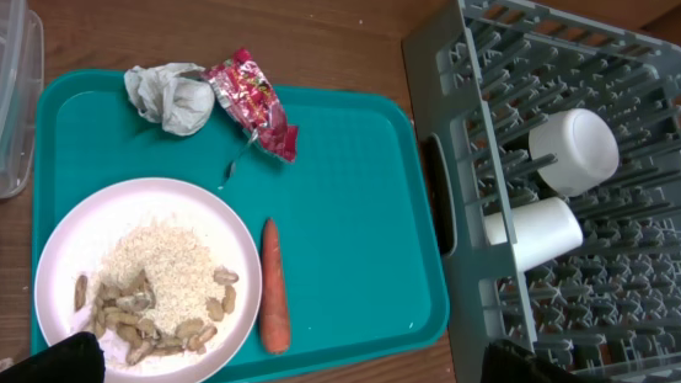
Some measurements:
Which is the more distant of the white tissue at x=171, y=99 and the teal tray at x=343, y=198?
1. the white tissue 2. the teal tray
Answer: 2
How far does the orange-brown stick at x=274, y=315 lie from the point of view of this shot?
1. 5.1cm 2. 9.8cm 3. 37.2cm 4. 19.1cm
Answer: 3
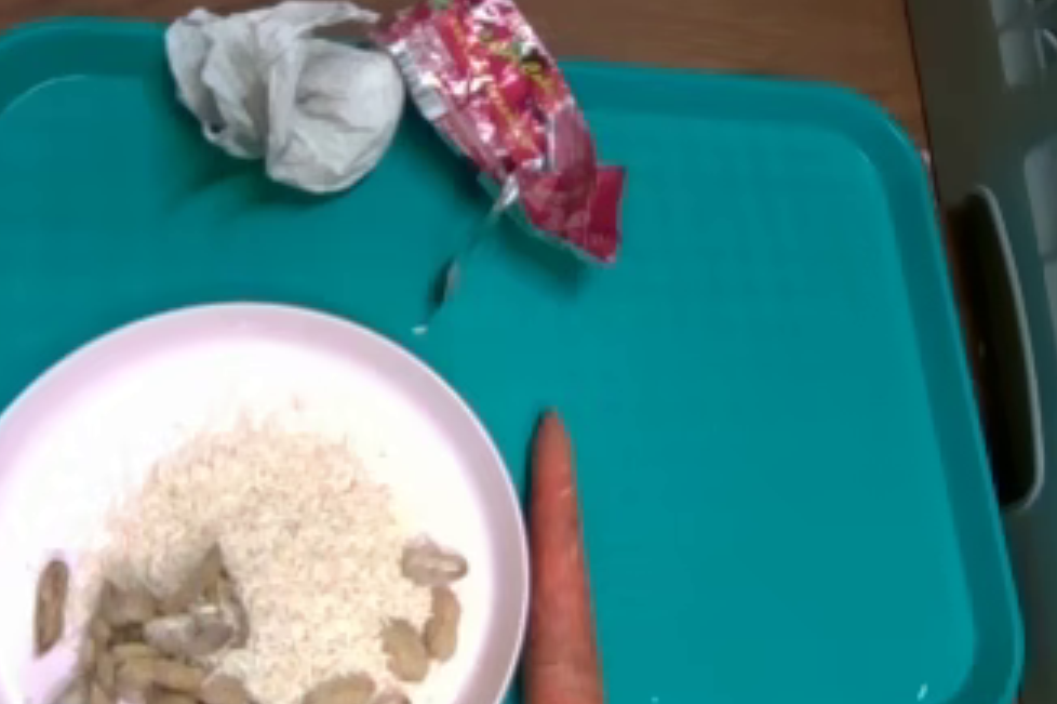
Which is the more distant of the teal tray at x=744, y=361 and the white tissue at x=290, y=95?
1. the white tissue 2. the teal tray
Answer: 2
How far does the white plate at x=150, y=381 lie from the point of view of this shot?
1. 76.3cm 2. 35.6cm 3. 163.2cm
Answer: 2
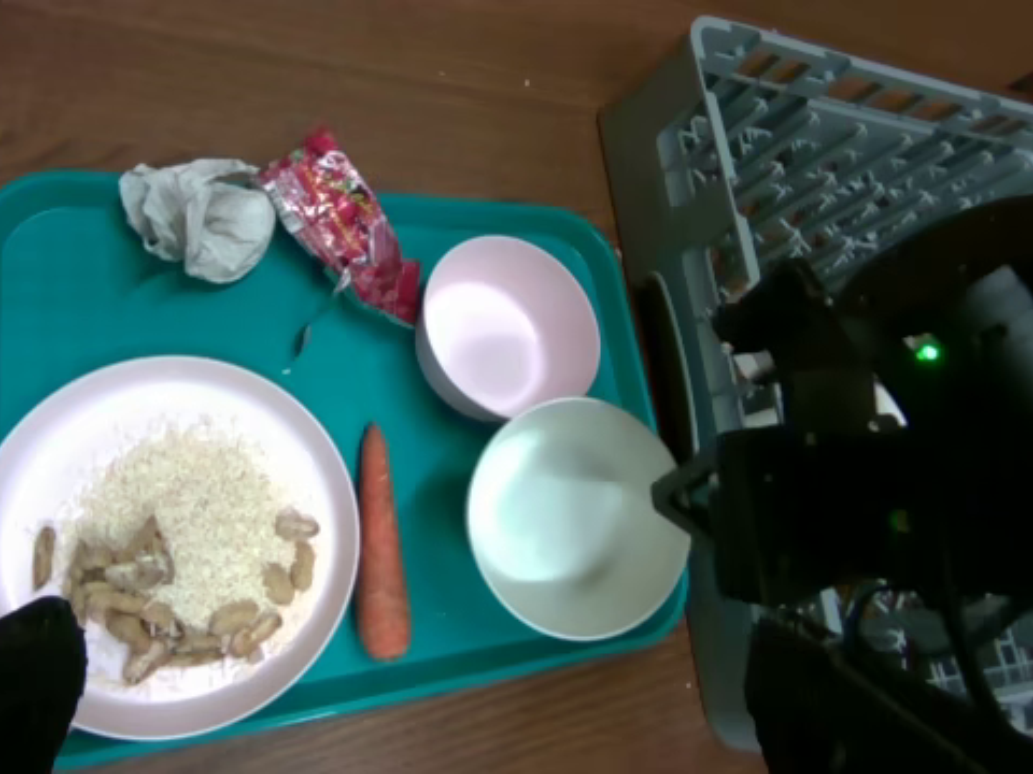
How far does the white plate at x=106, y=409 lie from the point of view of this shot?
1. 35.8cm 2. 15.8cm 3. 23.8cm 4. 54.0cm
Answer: 1
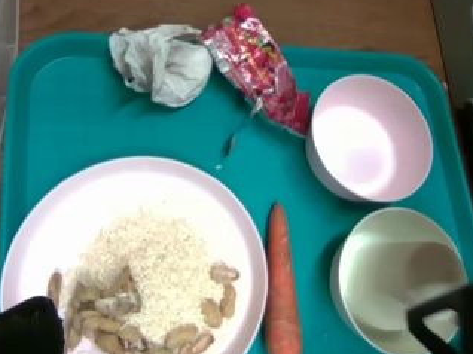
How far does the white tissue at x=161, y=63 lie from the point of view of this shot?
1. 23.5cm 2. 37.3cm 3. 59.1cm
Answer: 2
